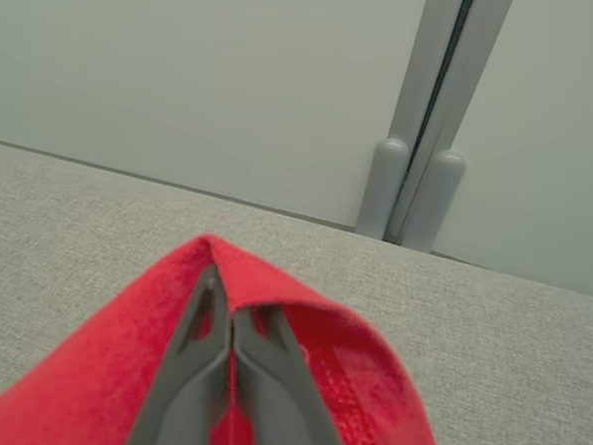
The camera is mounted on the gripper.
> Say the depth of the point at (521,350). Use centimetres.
27.6 centimetres
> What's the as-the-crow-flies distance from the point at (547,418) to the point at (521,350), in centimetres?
3.9 centimetres
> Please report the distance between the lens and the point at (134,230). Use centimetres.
30.0 centimetres
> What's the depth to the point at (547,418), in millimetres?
245 millimetres
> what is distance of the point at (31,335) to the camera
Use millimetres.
229 millimetres
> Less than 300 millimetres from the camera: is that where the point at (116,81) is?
no
